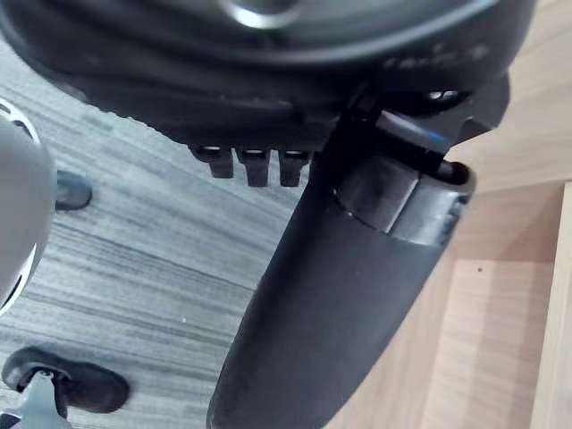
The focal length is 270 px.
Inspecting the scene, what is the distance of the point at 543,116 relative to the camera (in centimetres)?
32.1

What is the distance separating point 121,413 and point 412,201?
673 millimetres

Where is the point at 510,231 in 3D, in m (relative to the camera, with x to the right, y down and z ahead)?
(0.433, 0.007, 0.540)

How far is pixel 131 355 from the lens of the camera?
51.2 cm

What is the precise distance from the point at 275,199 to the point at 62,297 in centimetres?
45.0

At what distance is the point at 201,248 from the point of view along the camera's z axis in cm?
57.6

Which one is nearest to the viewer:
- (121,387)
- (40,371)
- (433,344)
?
(40,371)

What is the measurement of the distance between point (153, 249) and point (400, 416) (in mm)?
758

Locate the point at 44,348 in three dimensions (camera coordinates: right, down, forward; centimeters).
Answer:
(-43.4, 20.5, 45.3)

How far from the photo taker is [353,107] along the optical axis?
52 millimetres

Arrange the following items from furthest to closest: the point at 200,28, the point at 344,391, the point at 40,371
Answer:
the point at 40,371 > the point at 344,391 > the point at 200,28

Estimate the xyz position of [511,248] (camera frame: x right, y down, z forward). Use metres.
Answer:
(0.481, 0.043, 0.597)

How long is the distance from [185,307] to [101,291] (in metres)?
0.151

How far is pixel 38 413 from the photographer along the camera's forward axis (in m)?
0.349

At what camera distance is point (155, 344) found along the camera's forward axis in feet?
1.740

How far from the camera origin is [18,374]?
42.3 centimetres

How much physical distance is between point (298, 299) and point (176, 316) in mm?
578

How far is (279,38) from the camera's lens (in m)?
0.039

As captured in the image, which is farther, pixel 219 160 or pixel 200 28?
pixel 219 160

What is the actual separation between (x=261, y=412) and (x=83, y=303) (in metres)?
0.571

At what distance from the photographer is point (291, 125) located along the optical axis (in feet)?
0.207

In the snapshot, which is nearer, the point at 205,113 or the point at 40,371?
the point at 205,113

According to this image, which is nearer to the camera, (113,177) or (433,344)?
(113,177)
